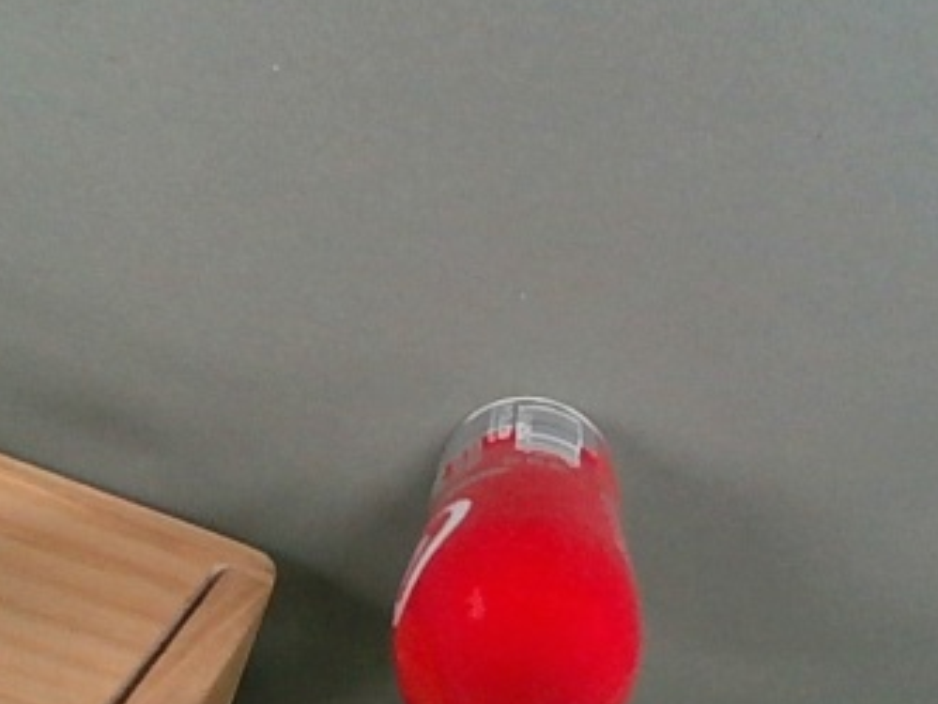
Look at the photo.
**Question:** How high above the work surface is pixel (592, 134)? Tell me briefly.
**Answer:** Its height is 0.0 centimeters.

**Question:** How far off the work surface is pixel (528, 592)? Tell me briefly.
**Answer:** Its height is 12.1 centimeters.

